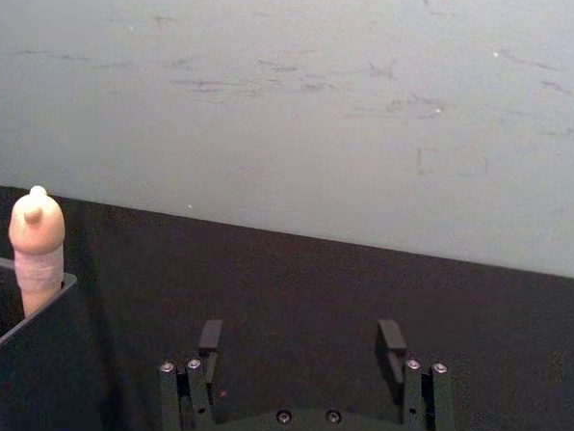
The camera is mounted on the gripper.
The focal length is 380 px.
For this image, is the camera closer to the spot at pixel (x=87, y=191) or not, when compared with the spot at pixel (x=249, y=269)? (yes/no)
no

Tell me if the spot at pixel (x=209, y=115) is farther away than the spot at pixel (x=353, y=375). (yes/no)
yes

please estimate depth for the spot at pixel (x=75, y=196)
50.0 cm

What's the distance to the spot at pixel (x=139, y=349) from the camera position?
28.8 cm

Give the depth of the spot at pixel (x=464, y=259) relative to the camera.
41.8 cm

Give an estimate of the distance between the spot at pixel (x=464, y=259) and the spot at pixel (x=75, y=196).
49.1 cm

